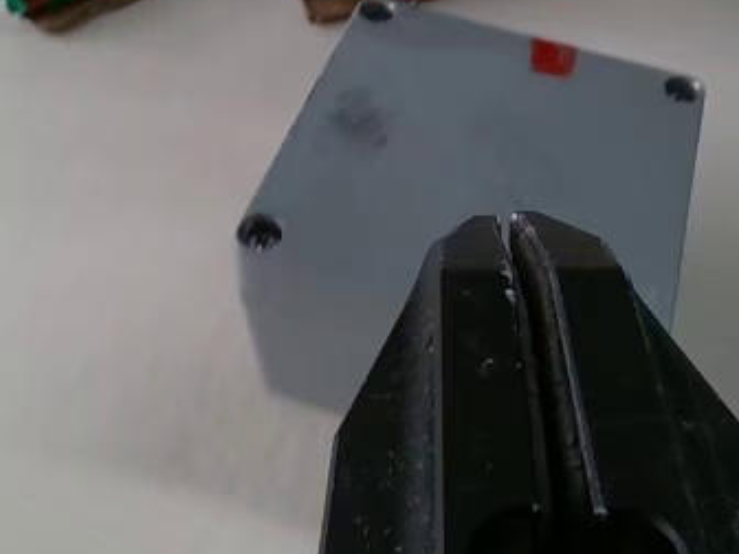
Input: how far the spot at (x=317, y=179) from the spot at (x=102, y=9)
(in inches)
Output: 5 in.
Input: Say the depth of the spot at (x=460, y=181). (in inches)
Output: 6 in.
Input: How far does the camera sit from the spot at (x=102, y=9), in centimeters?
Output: 26 cm.
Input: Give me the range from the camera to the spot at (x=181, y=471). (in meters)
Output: 0.19 m.
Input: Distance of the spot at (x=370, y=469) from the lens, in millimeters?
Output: 65 mm.
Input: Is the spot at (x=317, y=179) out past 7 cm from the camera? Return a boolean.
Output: True
